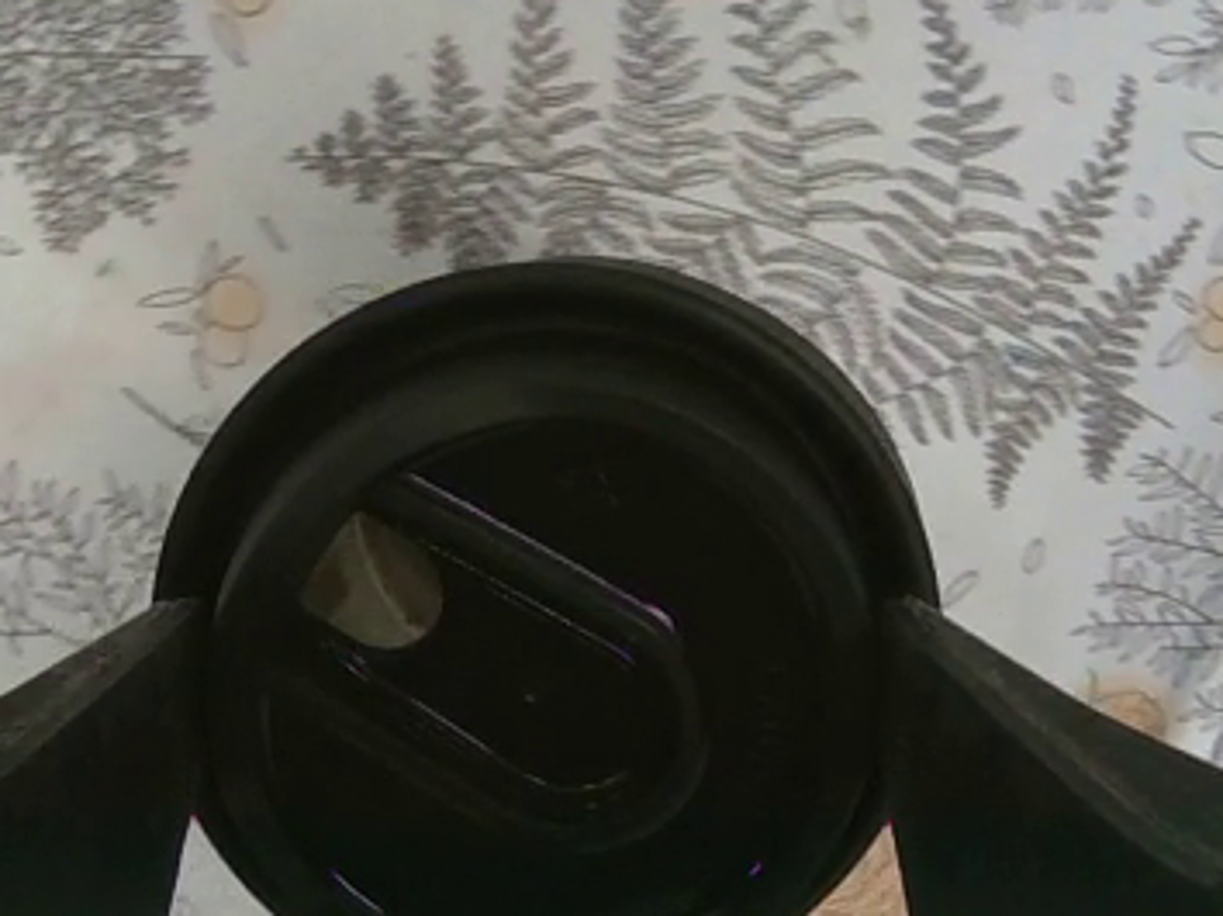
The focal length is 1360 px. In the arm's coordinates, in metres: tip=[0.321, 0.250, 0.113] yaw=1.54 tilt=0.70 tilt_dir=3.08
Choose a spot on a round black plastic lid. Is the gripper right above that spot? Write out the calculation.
Round black plastic lid: pixel (544, 547)
Where the gripper would land: (537, 631)
Gap right in the image ≈ 0.001 m
Gap up in the image ≈ 0.010 m
Image right, in the arm's axes = (cos(yaw), sin(yaw)) = (cos(1.54), sin(1.54)) = (0.031, 1.000)
Image up, in the arm's axes = (-sin(yaw), cos(yaw)) = (-1.000, 0.031)
Move = gap right × image right + gap up × image up = 0.001 × (0.031, 1.000) + 0.010 × (-1.000, 0.031) = (-0.010, 0.001) m
Target = tip + move = (0.321, 0.250) + (-0.010, 0.001) = (0.311, 0.251) m
Length of the move = √((-0.010)² + 0.001²) = 0.010 m
Lined up (within 0.02 m)? 0.010 < 0.02, so yes
